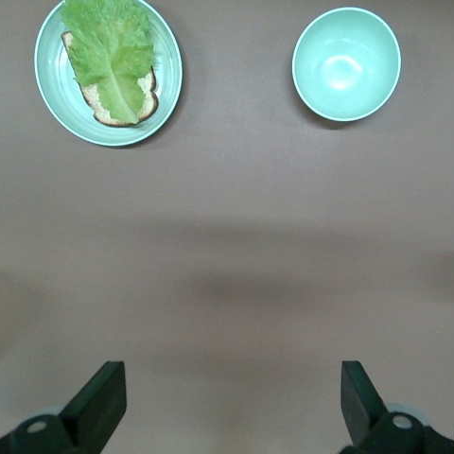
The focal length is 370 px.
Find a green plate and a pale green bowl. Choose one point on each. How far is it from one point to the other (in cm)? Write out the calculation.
Green plate: at (60, 90), depth ≈ 50.9 cm
Pale green bowl: at (347, 57), depth ≈ 49.3 cm
Difference across the image ≈ 40.0 cm
Depth difference = 50.9 - 49.3 = 1.6 cm
Total distance = √(difference across the image² + depth difference²) = √(40.0² + 1.6²) = 40.0 cm
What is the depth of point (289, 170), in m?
0.54
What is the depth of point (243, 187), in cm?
54.4
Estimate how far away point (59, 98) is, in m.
0.51
